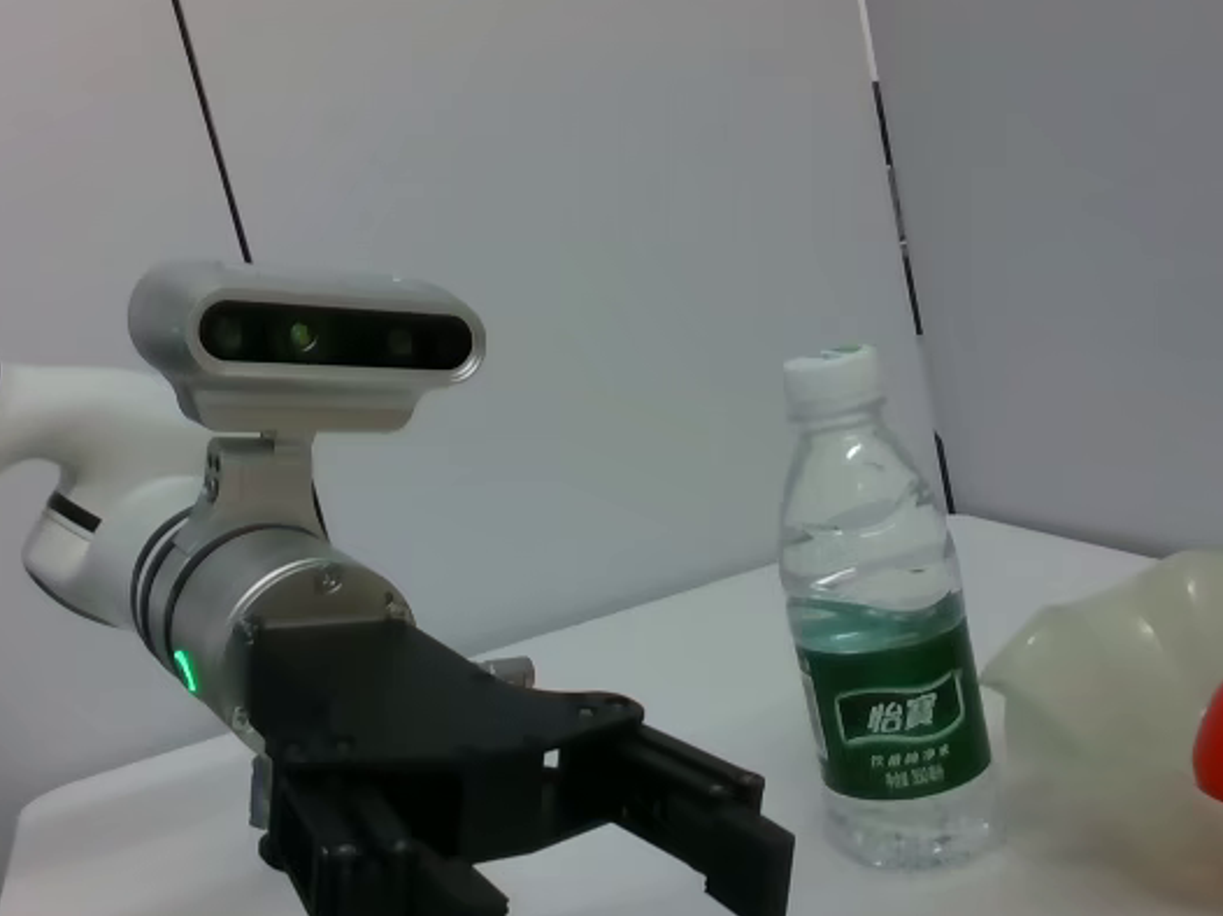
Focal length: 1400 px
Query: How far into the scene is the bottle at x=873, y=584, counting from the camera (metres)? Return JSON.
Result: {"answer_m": 0.46}
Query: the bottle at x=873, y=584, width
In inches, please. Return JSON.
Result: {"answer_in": 2}
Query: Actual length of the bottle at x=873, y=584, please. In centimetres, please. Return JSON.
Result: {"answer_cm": 18}
